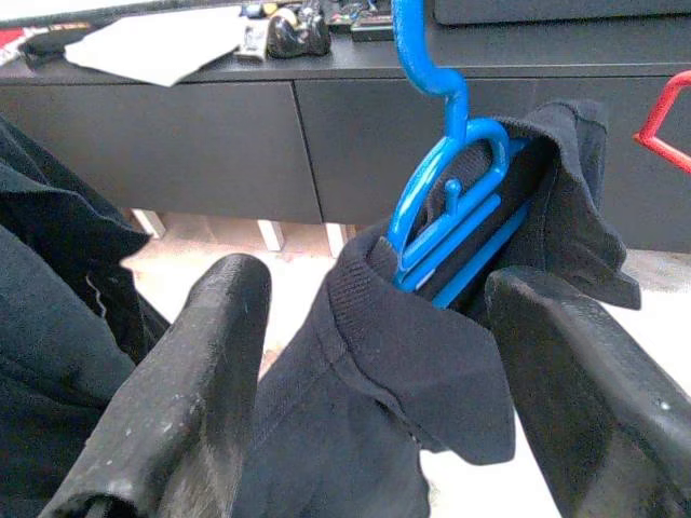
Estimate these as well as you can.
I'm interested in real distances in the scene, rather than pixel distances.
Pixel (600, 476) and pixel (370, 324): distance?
Looks like 78 mm.

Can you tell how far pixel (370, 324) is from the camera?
134 mm from the camera.

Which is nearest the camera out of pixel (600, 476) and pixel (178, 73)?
Looks like pixel (600, 476).

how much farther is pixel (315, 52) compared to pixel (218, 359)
Pixel (315, 52) is farther by 673 mm.

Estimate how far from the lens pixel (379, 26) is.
Looks like 751 mm.

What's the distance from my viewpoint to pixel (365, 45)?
738 mm or so.

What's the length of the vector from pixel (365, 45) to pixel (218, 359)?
It comes to 773 mm.

